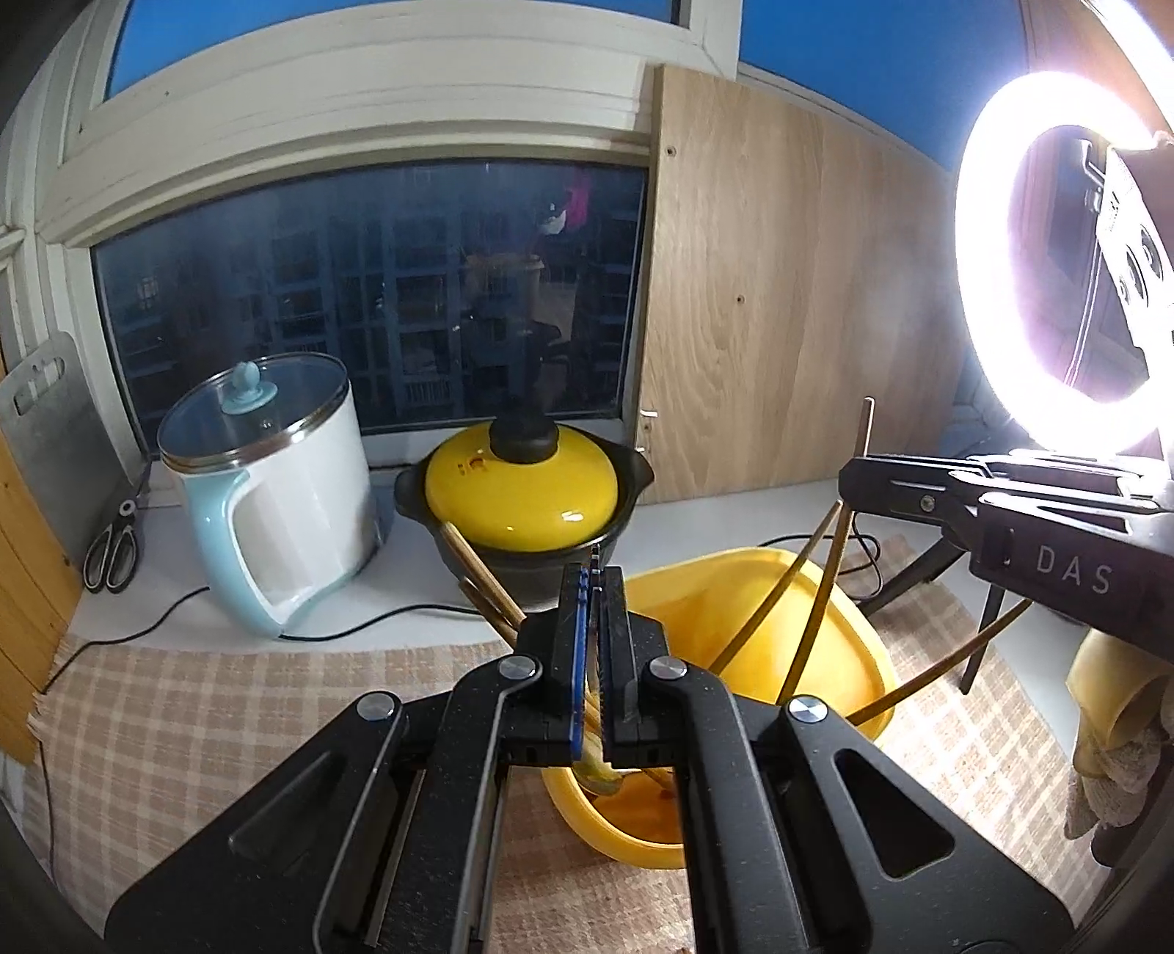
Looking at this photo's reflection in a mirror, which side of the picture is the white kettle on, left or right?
Right.
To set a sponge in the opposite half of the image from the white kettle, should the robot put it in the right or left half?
Right.
